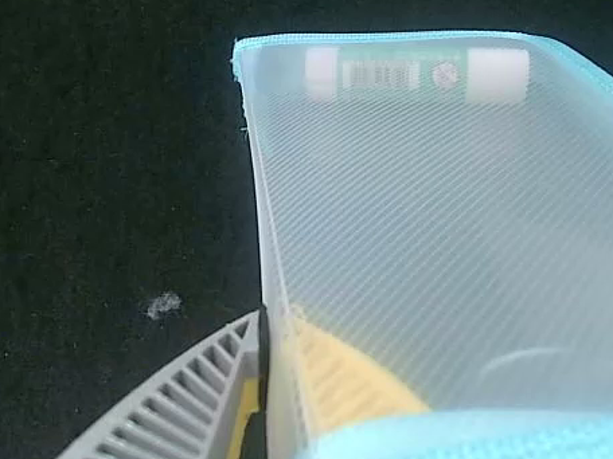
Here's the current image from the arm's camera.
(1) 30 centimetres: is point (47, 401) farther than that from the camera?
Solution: nope
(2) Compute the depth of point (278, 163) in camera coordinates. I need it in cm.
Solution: 22.0 centimetres
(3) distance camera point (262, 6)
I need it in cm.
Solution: 24.1 centimetres
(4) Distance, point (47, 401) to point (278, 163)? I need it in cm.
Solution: 12.6 centimetres
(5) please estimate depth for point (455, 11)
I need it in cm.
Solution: 24.3 centimetres
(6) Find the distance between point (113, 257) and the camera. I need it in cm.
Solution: 23.8 centimetres
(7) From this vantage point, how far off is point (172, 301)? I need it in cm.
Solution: 23.6 centimetres
